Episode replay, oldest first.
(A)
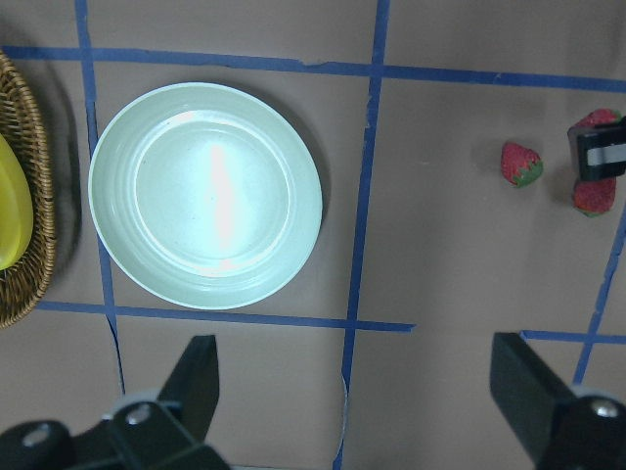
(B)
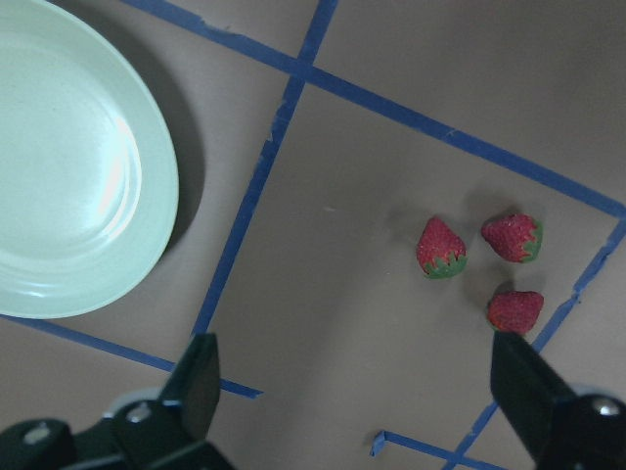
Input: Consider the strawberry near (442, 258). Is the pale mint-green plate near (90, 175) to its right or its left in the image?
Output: Left.
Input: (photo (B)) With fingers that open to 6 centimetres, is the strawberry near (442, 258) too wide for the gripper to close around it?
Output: Nope.
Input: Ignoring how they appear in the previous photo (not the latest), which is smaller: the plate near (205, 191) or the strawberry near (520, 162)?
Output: The strawberry.
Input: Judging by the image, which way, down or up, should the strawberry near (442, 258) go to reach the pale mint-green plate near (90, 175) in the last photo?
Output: Up.
